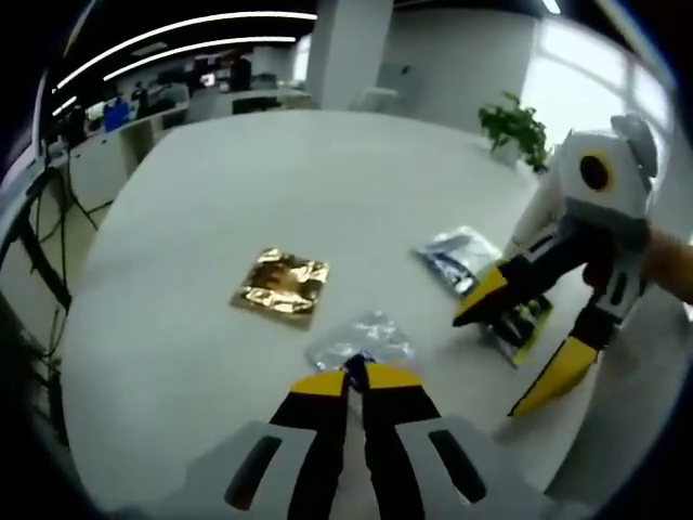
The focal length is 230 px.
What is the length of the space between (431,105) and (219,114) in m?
2.48

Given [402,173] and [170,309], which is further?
[402,173]

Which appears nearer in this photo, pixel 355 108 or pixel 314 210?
pixel 314 210

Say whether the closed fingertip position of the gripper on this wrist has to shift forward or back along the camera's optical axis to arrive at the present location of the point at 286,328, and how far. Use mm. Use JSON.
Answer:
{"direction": "forward", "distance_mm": 25}

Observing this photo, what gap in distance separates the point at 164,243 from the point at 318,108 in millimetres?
2790

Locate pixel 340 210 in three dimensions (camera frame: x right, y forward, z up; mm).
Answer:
(-13, 265, 57)

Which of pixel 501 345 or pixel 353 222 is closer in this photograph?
pixel 501 345

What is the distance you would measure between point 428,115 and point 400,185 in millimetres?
2934

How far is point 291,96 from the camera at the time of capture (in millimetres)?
1817

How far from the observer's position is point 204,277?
0.17m

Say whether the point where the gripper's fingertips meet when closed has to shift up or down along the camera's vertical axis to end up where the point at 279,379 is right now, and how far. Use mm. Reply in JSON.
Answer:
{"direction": "down", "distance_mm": 23}

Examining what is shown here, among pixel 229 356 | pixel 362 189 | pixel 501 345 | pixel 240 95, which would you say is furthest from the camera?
pixel 240 95

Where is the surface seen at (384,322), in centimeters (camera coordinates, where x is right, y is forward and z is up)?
(2.5, 16.5, -4.7)

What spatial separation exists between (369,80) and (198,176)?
2.97 m

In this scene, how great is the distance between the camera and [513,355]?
14.9 centimetres

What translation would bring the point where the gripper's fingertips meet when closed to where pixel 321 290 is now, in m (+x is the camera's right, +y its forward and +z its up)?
(-0.021, 0.054, 0.026)

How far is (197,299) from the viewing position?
0.492ft

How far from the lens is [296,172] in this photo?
12.92 inches

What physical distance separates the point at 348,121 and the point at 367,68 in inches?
93.59

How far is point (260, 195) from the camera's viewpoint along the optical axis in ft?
0.88

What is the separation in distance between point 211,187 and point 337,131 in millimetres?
422

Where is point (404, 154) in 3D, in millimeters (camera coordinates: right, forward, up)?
(124, 492, 246)

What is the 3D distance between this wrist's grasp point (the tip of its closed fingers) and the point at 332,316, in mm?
41

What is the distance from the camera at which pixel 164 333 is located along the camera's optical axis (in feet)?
0.40

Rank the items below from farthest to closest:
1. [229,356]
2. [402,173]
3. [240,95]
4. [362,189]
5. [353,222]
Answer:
[240,95] → [402,173] → [362,189] → [353,222] → [229,356]

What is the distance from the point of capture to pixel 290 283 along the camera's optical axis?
0.18 meters

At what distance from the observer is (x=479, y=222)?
0.31 meters
